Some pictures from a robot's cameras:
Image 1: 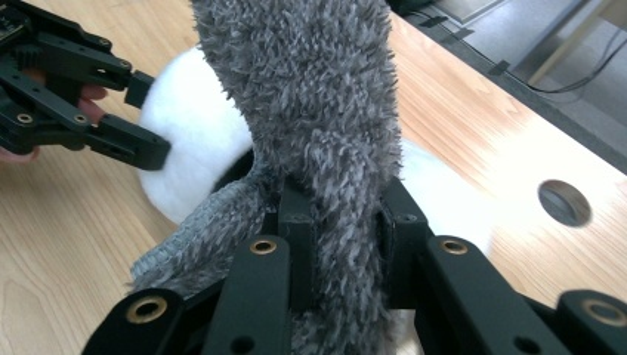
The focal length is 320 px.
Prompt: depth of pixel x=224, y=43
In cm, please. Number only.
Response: 8.8

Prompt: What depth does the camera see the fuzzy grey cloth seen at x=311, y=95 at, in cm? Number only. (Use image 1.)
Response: 8.5

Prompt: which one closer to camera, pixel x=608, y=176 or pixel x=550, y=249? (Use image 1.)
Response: pixel x=550, y=249

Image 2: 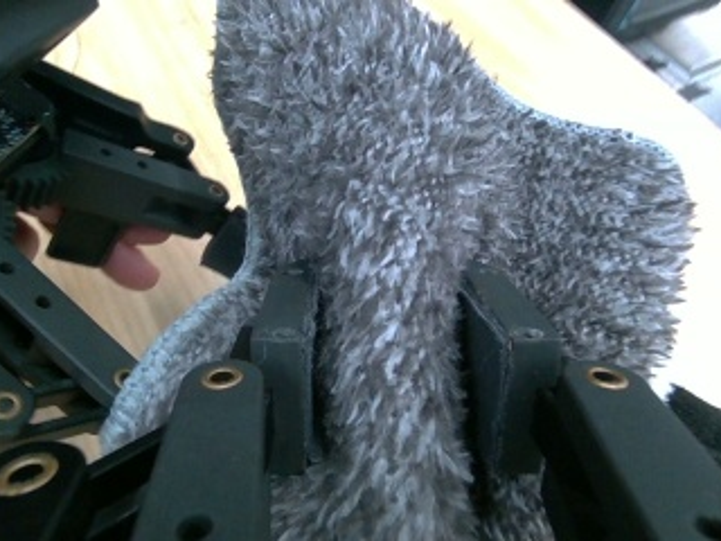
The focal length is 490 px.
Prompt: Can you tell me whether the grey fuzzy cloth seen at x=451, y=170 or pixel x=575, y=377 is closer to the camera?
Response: pixel x=575, y=377

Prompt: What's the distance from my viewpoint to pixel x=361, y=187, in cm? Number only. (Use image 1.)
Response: 8.2

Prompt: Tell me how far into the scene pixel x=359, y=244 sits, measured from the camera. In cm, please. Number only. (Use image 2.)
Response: 8.8

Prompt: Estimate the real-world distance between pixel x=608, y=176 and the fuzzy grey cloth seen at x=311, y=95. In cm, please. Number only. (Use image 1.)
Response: 37.9

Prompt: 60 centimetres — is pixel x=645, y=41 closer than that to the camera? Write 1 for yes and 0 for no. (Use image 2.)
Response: 0

